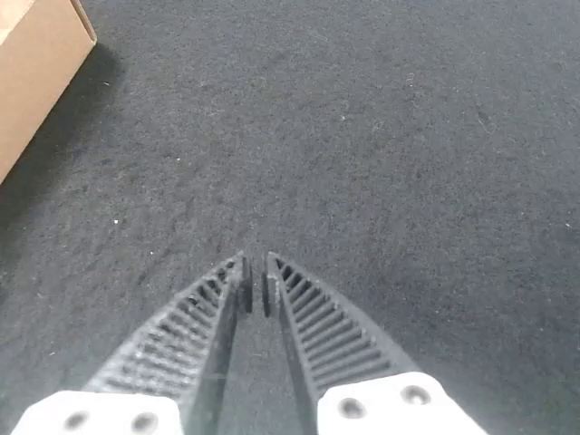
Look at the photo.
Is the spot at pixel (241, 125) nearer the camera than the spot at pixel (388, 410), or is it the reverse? spot at pixel (388, 410)
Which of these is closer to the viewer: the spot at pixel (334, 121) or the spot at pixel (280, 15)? spot at pixel (334, 121)
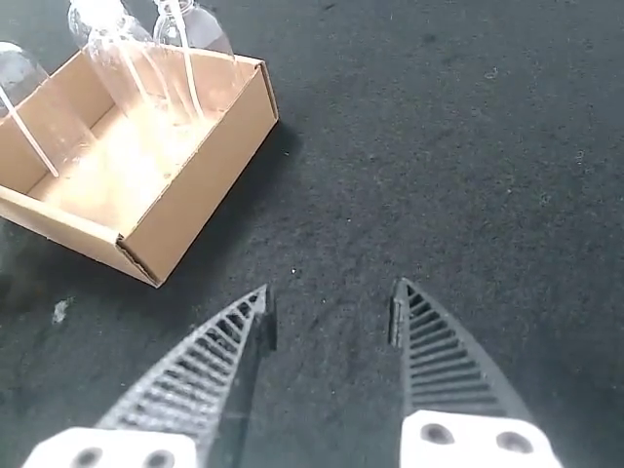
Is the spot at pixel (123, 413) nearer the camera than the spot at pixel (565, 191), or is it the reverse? spot at pixel (123, 413)
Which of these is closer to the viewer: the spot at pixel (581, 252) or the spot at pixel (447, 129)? spot at pixel (581, 252)
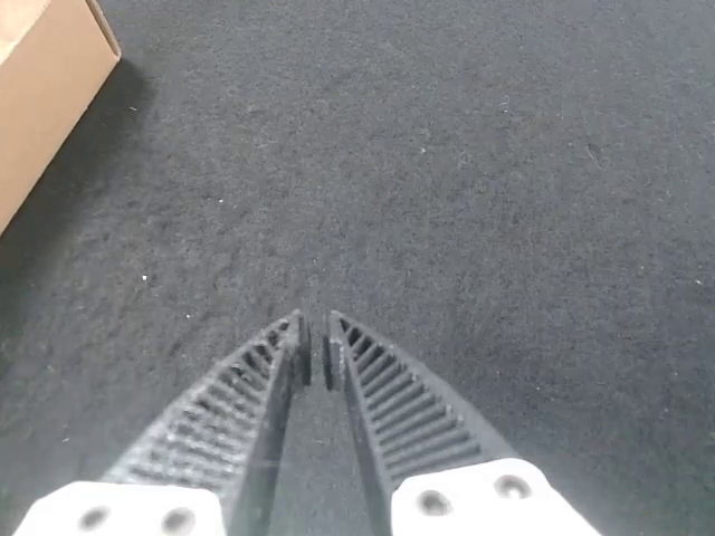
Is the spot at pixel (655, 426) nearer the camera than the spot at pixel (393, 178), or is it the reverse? spot at pixel (655, 426)
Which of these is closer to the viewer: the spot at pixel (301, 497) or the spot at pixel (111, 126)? spot at pixel (301, 497)
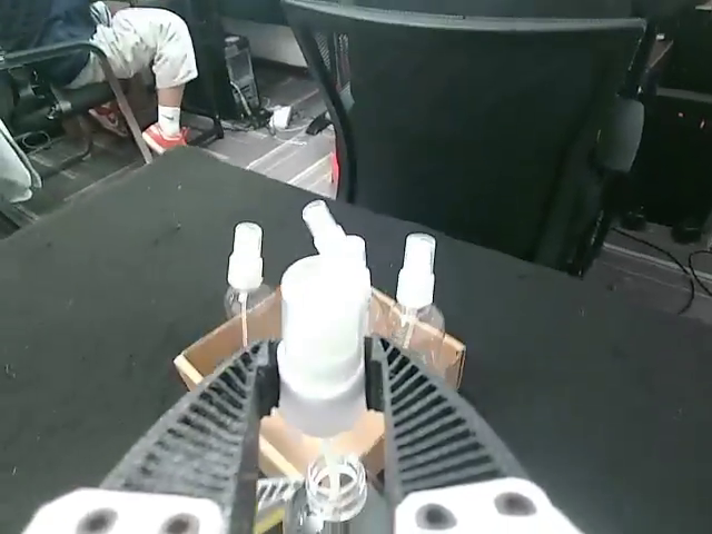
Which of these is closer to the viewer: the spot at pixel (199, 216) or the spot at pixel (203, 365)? spot at pixel (203, 365)
